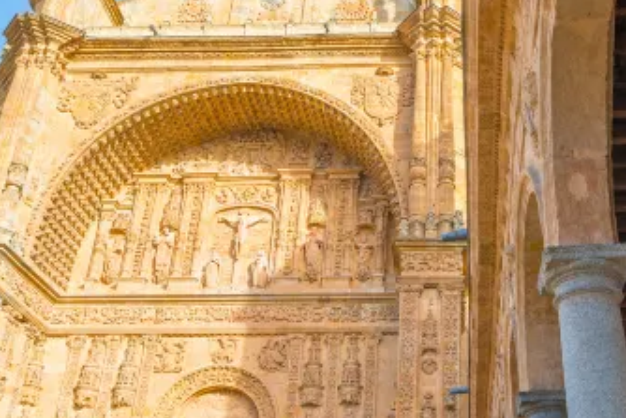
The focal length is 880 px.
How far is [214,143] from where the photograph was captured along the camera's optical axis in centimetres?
2210

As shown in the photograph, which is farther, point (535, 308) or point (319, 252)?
point (319, 252)

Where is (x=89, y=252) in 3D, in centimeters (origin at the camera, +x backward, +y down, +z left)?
(-2054, 99, 512)

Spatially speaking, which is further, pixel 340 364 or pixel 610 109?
pixel 340 364

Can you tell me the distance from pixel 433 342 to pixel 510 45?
1008 centimetres

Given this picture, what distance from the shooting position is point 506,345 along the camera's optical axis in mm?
8392

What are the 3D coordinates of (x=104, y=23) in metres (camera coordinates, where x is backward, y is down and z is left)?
(-22.58, -4.65, 5.23)

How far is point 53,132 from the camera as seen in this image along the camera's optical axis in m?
20.0

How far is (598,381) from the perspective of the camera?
4.09 metres

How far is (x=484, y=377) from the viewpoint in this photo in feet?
41.0

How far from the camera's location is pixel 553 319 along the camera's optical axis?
20.1 feet

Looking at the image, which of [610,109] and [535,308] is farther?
[535,308]

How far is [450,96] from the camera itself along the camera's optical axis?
18.9 metres

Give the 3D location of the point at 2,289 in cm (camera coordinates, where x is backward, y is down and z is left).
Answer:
(-1759, 158, 604)

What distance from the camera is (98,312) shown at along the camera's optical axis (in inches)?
769

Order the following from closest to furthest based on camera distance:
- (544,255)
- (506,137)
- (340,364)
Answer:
1. (544,255)
2. (506,137)
3. (340,364)

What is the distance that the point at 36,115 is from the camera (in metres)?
19.6

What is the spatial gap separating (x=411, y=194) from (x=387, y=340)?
120 inches

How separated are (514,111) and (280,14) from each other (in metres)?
16.6

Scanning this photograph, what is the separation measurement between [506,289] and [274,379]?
11.1 meters

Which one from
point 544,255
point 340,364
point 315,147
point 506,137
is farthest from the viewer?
point 315,147

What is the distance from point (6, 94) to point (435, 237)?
418 inches

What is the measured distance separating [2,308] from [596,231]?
602 inches
